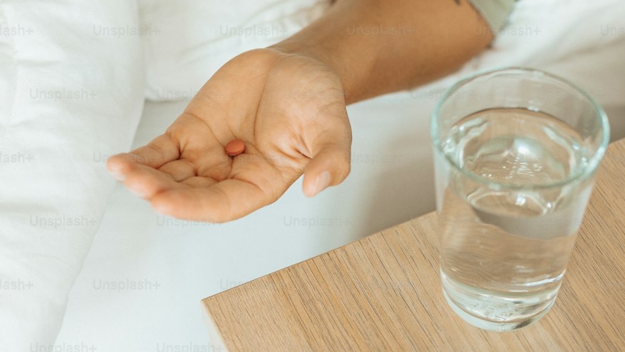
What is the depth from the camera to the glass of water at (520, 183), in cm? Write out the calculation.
Edge pixels: (545, 72), (462, 319)
True span parallel to the image plane ~ 15.5 cm
Span in pixels = sqrt((545 - 462)**2 + (319 - 72)**2) = 261 px
Focal length ~ 780 px
Distance from the camera = focal length * true span / span in pixels = 780 * 15.5 / 261 = 46.3 cm
